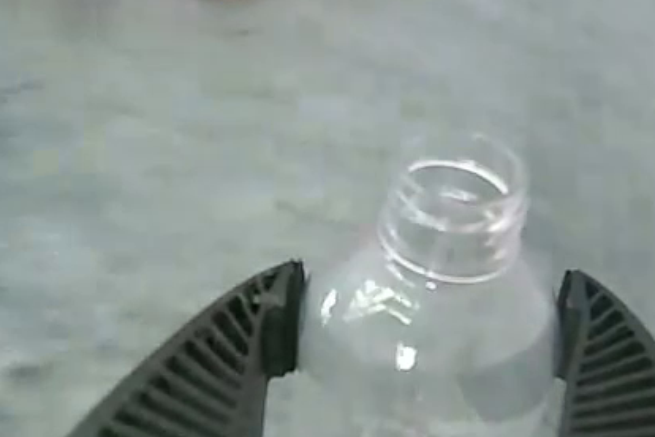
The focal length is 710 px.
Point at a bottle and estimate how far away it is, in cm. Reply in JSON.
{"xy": [429, 331], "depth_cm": 12.0}
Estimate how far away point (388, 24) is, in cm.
28.9
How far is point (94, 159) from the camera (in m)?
0.254
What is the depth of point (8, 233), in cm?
24.2
